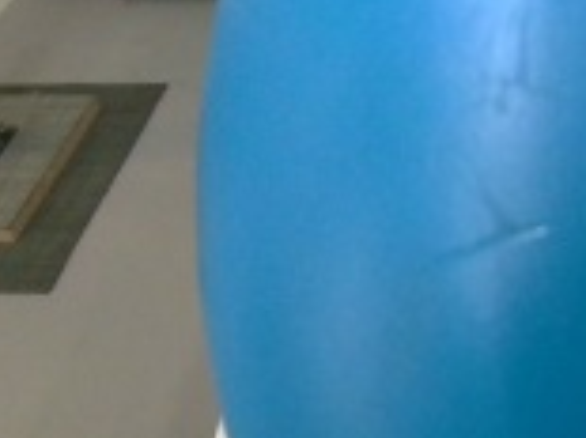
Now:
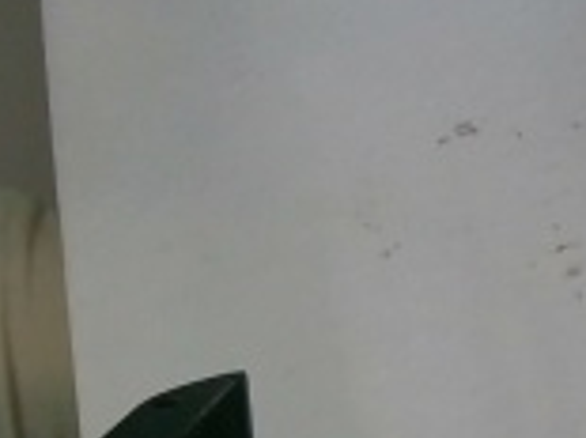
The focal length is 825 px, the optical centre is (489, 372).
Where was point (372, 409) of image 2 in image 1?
out of view
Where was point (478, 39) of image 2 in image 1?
out of view
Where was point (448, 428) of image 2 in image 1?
out of view
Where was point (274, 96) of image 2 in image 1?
out of view
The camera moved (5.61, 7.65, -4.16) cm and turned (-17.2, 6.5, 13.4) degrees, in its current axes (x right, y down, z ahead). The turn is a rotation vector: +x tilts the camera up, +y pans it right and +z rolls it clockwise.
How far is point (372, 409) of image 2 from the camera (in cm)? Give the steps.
Match in image 1: out of view, so can't triangulate
Estimated depth ≈ 28.0 cm
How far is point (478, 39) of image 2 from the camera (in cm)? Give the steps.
Match in image 1: out of view, so can't triangulate
Estimated depth ≈ 33.4 cm
